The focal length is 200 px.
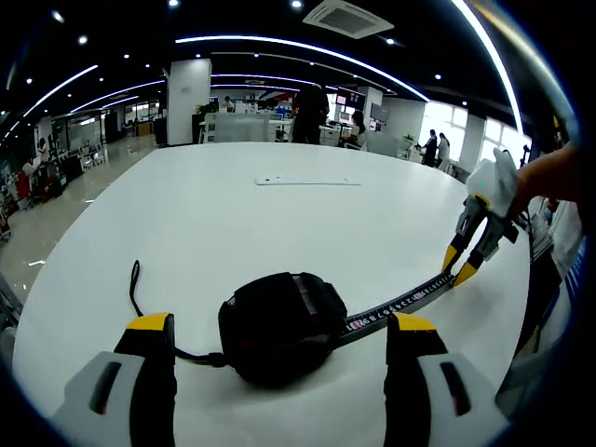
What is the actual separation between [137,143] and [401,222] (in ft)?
19.082

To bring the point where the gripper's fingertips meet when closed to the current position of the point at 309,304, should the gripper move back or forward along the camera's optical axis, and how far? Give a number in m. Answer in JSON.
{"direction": "back", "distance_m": 0.020}

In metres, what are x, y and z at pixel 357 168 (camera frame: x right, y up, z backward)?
(0.262, 0.231, -0.713)

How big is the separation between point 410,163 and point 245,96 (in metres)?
6.058

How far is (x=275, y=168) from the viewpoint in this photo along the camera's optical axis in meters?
0.566

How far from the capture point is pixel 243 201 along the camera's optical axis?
14.22 inches

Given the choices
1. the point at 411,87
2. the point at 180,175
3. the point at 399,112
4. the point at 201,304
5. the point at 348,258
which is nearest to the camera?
the point at 201,304

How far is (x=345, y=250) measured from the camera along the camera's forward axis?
0.890ft

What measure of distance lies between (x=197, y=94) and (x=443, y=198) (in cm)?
572.0

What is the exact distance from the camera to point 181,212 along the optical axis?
0.305 m

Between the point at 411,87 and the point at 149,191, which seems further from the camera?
the point at 411,87

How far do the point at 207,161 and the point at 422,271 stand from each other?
648 mm

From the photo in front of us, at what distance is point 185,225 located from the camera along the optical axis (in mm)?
274

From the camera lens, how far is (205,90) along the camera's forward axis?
3.998 metres

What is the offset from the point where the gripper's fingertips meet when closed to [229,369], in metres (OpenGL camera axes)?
(-0.052, -0.056, -0.007)

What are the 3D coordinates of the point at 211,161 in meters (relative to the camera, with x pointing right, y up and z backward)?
(-0.256, 0.214, -0.581)

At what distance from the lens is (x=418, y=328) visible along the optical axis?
8.0 cm

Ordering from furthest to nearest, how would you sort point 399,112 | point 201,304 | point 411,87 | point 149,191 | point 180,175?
1. point 399,112
2. point 411,87
3. point 180,175
4. point 149,191
5. point 201,304

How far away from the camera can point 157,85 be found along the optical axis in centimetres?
355.2

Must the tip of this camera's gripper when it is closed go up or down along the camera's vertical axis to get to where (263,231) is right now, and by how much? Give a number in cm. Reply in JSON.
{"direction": "up", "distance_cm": 5.2}

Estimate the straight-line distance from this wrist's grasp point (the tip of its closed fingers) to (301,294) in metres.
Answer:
0.028

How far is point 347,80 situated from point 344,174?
273.28 inches

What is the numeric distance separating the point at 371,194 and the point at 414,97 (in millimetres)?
7043

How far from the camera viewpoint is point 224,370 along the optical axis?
0.121 m

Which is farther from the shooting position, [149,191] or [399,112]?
[399,112]

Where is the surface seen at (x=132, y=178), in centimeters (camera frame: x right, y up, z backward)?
(-46.6, 14.5, -43.1)

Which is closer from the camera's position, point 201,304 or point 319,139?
point 201,304
